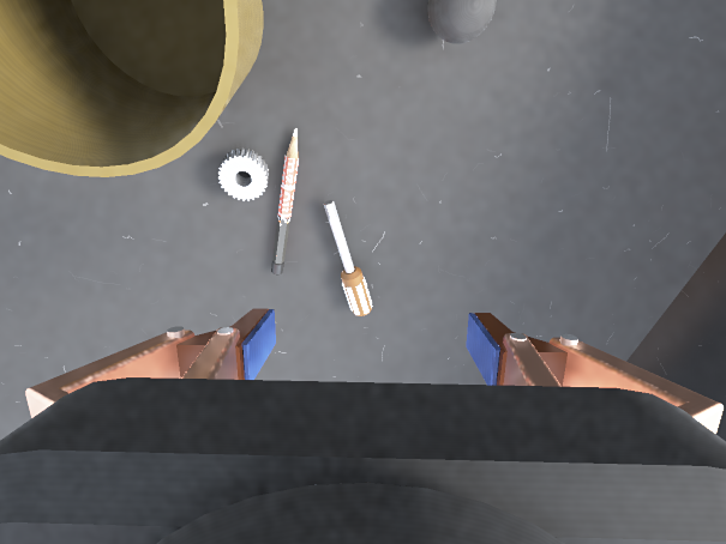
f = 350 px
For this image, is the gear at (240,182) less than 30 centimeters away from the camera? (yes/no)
yes
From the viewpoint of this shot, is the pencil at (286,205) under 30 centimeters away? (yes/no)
yes
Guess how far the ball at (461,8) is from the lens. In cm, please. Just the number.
15.8
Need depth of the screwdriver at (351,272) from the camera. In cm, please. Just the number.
25.8
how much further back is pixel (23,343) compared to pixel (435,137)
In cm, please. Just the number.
3.8
